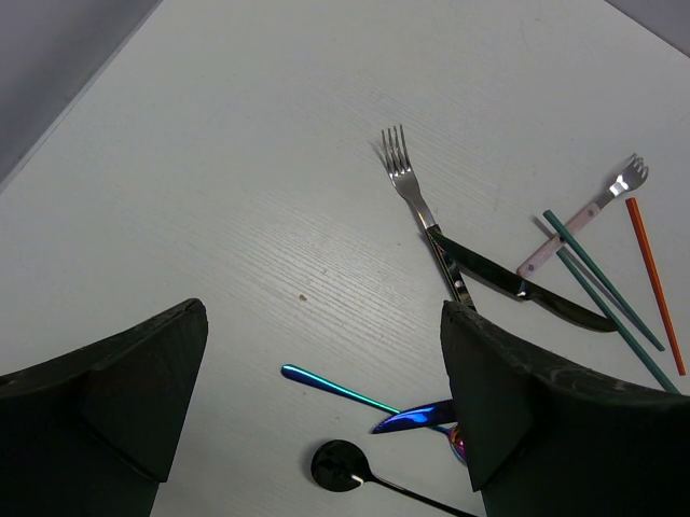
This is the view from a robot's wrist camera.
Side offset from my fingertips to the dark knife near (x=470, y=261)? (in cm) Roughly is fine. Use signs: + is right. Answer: +13
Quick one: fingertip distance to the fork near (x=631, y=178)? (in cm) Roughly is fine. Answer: 45
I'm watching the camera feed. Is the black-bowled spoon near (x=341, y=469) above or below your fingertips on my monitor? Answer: Below.
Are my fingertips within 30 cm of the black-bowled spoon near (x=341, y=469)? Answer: Yes.
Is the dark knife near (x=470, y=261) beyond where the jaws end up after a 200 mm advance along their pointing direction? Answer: No.
